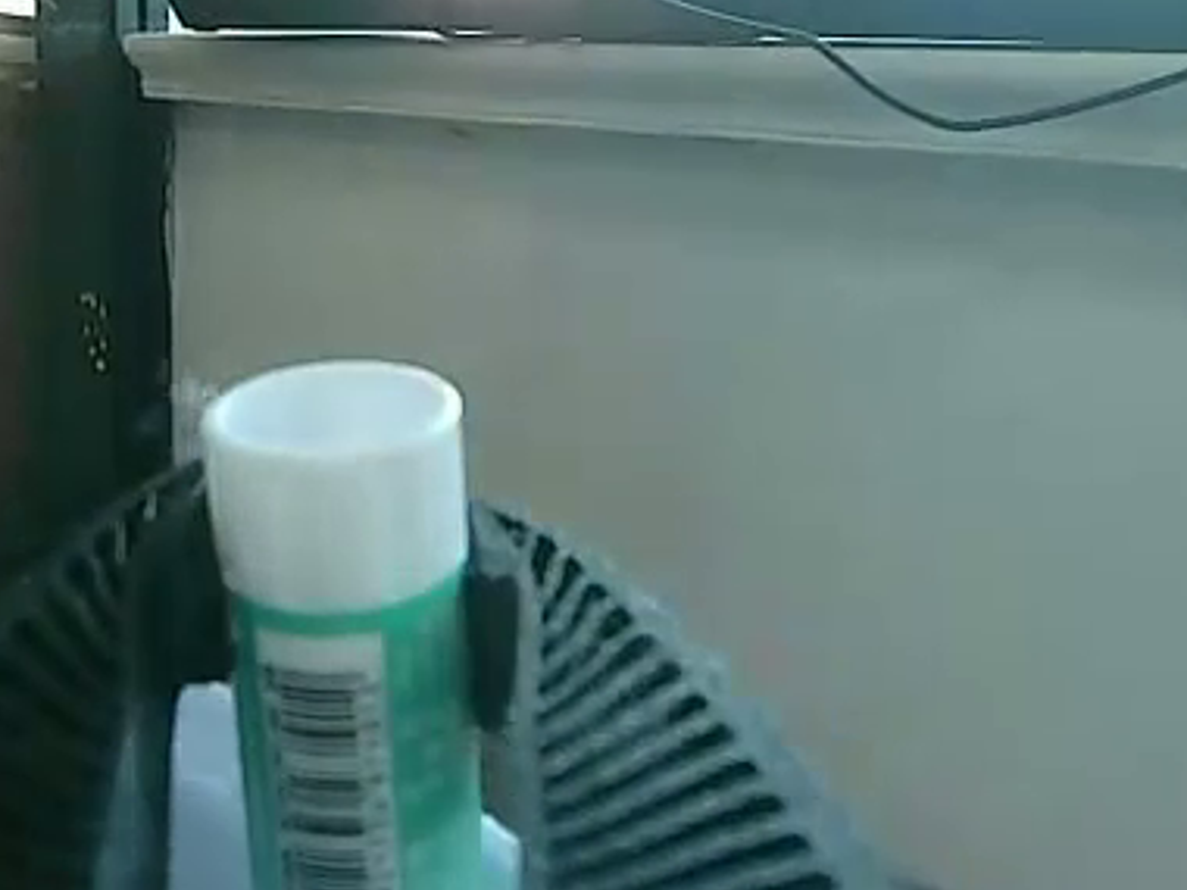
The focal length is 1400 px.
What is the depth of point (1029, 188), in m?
0.398
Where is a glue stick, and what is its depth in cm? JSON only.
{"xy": [338, 744], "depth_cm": 11.4}
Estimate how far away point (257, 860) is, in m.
0.121
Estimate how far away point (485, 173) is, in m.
0.538
